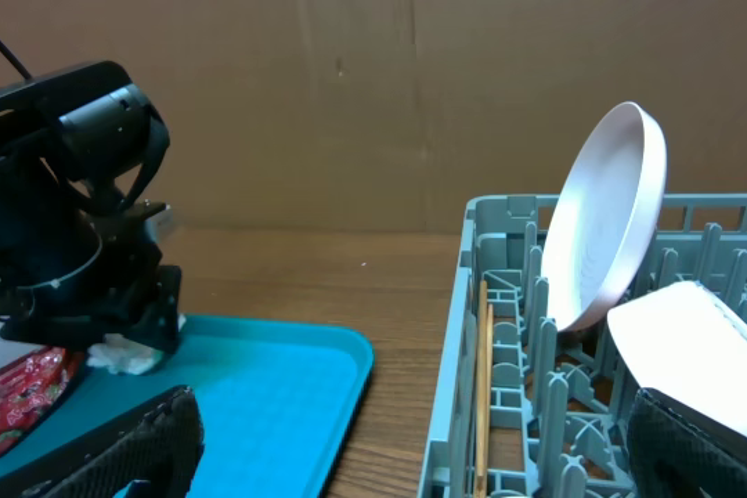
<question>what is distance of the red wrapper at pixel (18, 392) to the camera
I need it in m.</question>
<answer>0.351 m.</answer>
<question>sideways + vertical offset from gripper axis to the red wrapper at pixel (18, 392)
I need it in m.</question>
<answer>0.312 m left, then 0.179 m down.</answer>
